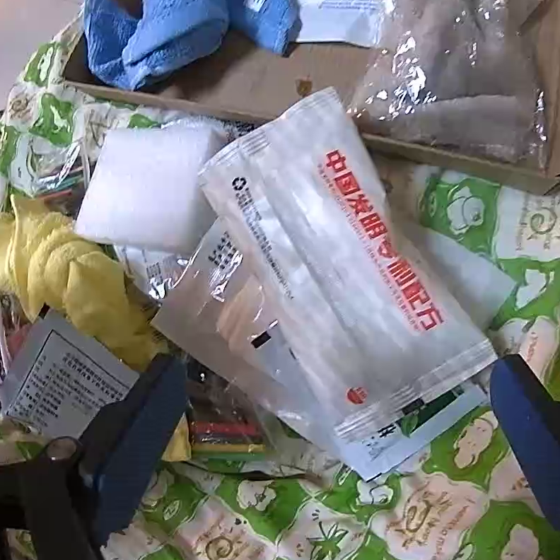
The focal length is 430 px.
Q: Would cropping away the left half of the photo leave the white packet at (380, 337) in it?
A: Yes
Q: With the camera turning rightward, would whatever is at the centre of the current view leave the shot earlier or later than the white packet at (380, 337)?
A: Earlier
